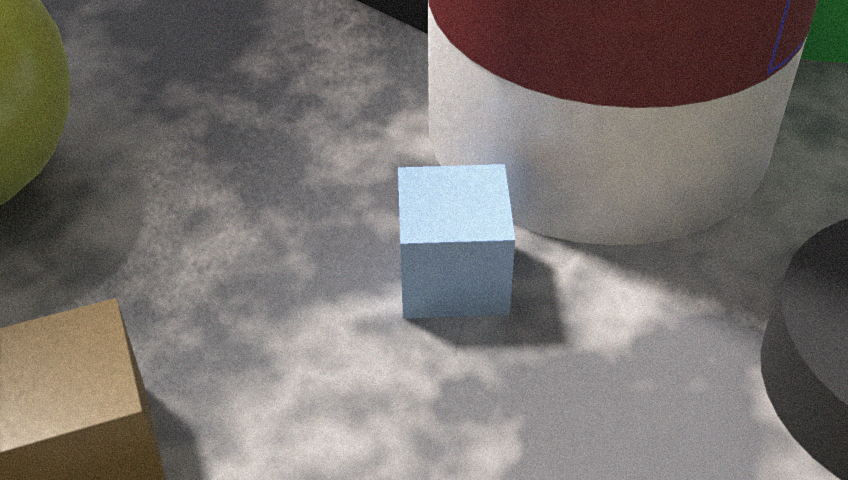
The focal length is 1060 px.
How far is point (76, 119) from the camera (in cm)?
27.9
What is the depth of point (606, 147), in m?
0.225
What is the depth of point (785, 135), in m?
0.272
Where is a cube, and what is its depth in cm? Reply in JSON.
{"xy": [455, 241], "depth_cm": 21.3}
